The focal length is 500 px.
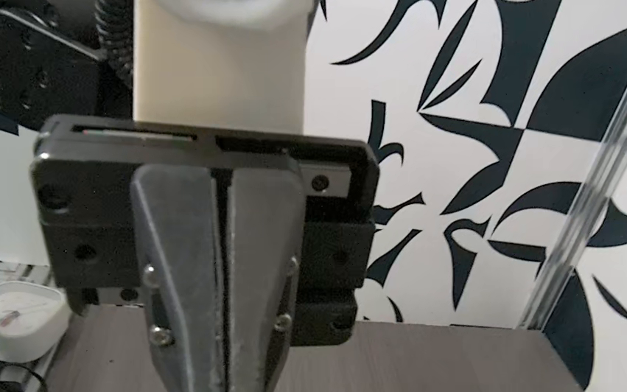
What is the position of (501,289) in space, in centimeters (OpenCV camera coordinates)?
(32.8, 15.5, 82.4)

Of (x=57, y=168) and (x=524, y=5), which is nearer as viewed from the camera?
(x=57, y=168)

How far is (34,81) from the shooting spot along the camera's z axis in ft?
0.737

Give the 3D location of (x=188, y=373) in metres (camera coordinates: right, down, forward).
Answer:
(-0.028, 0.037, 0.108)

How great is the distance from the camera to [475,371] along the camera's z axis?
26.27 inches

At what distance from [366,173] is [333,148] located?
0.54 inches

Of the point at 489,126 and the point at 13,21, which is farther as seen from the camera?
the point at 489,126

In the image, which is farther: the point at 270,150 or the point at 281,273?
the point at 270,150

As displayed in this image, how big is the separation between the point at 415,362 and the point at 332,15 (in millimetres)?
436

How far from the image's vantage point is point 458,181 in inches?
28.98

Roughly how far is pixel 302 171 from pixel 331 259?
32 millimetres

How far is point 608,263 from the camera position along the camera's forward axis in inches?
27.89

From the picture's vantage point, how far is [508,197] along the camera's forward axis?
754mm

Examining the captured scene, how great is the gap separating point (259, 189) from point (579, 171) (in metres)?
0.747

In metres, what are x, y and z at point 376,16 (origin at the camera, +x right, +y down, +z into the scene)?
(0.080, -0.197, 0.641)

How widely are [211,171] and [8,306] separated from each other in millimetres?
572

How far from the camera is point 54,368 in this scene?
0.566 m

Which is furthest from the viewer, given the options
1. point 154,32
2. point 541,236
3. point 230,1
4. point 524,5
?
point 541,236

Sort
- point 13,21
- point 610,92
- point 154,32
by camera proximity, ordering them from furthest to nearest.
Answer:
point 610,92, point 13,21, point 154,32

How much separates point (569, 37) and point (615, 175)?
209 mm

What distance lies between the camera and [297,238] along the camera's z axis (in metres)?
0.132

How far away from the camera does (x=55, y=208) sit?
0.139 meters

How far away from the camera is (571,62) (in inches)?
26.82
